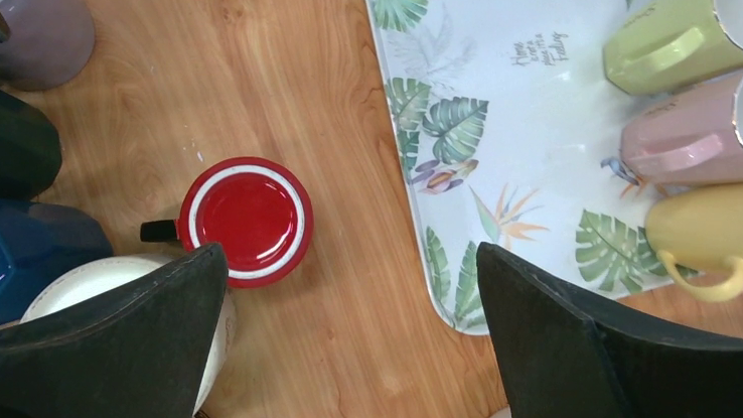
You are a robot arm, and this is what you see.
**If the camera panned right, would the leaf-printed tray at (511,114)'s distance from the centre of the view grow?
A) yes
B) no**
B) no

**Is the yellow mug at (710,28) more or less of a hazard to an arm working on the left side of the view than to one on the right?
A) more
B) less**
B) less

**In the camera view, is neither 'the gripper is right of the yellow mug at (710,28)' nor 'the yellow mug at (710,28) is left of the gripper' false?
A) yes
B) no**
B) no

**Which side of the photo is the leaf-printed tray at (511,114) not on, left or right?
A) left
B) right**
A) left

